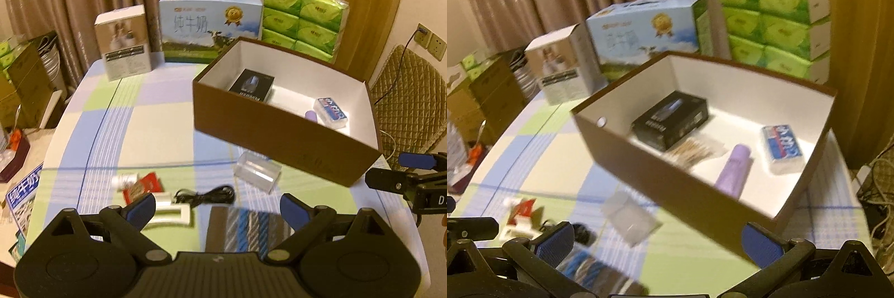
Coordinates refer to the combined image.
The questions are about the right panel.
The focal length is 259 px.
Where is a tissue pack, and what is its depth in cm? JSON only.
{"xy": [781, 144], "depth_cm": 36.4}
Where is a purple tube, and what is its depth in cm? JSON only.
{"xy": [734, 167], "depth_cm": 36.7}
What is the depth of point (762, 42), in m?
0.52
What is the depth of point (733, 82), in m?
0.43
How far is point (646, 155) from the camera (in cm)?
29.1
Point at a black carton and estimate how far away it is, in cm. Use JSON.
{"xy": [671, 119], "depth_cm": 44.4}
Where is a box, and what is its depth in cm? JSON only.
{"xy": [658, 165], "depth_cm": 28.5}
